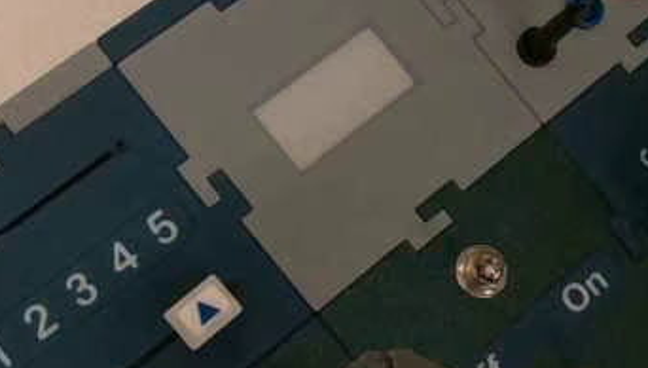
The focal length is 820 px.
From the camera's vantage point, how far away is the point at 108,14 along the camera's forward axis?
0.35 m

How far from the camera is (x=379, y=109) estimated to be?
26.6 centimetres

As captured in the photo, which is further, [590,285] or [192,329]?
[590,285]

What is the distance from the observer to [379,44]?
271mm

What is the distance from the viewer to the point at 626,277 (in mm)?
265

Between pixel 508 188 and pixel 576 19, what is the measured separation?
0.06m

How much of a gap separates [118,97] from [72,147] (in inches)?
0.81

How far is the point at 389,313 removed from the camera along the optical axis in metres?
0.25

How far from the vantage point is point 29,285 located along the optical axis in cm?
23.8

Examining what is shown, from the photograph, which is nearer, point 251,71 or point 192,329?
point 192,329

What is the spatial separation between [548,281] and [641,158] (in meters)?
0.06

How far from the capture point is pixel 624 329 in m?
0.26

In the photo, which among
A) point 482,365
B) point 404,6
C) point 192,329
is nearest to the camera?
point 192,329

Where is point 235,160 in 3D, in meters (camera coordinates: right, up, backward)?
(-0.027, 0.007, -0.256)

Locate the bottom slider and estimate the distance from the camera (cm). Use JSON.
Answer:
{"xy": [203, 315], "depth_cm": 23.0}

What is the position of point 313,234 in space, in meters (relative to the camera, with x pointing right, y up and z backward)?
(-0.003, -0.016, -0.254)

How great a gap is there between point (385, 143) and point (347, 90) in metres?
0.02

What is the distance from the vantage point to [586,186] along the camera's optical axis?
270 mm
